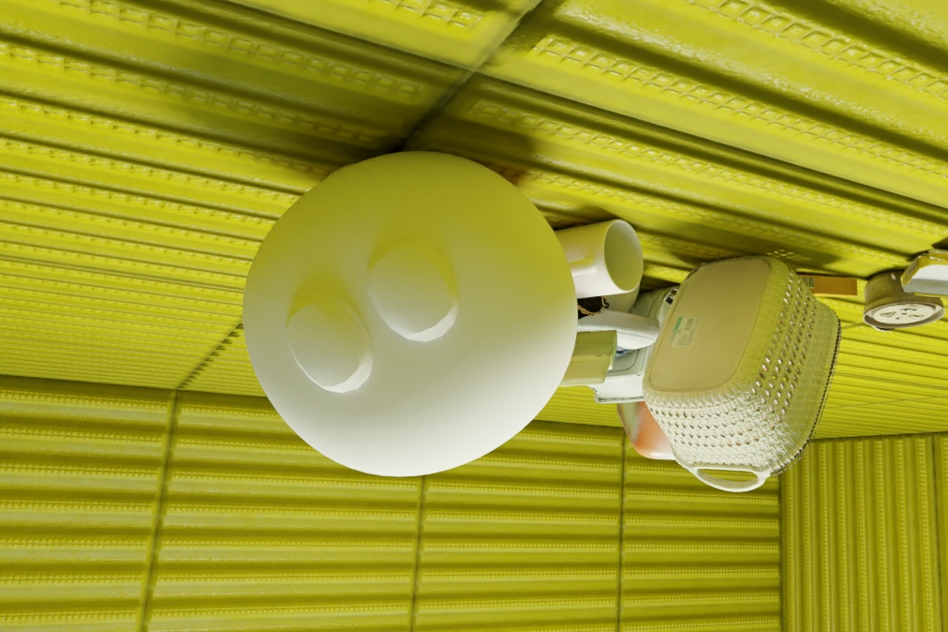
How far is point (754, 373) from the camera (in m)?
0.89
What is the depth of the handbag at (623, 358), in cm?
117.2
